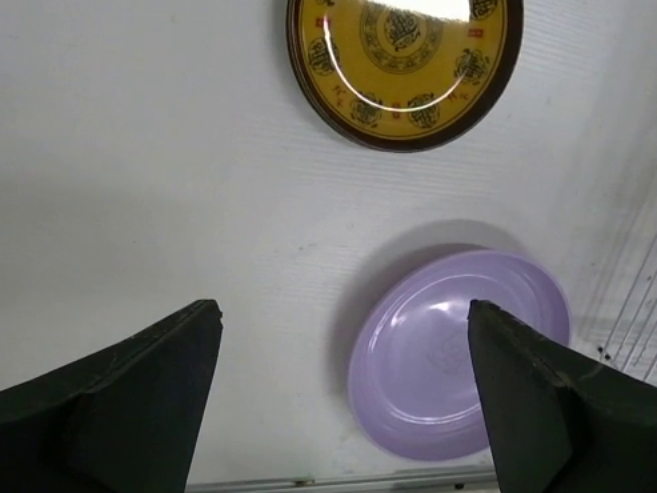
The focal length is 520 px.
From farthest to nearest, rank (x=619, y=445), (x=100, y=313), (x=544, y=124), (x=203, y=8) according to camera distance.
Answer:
(x=544, y=124), (x=100, y=313), (x=203, y=8), (x=619, y=445)

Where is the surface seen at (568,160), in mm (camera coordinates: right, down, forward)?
(189, -68, 399)

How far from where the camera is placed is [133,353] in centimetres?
10.4

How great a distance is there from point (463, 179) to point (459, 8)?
0.117 m

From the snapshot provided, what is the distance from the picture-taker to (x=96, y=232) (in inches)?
13.37

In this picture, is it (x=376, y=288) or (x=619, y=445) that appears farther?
(x=376, y=288)

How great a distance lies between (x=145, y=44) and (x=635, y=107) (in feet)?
1.176

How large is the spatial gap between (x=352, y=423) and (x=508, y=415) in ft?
1.157

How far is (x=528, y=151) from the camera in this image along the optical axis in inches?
15.30

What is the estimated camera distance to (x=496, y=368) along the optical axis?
0.117 metres

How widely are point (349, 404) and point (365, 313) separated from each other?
8.4 centimetres

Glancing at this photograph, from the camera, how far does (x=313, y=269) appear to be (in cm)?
38.2

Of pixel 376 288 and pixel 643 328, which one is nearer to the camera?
pixel 376 288

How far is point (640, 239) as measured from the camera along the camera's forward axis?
44.4 cm

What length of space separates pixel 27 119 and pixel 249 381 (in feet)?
0.754

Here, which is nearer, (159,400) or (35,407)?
(35,407)

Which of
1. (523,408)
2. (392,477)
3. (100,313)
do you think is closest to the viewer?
(523,408)

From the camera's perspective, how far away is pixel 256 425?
41.9 centimetres

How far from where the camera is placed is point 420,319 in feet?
1.354

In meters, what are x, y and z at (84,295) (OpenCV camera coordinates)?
(-0.160, 0.032, 0.352)

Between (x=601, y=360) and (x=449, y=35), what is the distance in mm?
342

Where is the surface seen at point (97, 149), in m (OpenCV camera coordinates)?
(-0.139, -0.058, 0.323)

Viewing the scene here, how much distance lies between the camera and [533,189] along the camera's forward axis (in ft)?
1.316
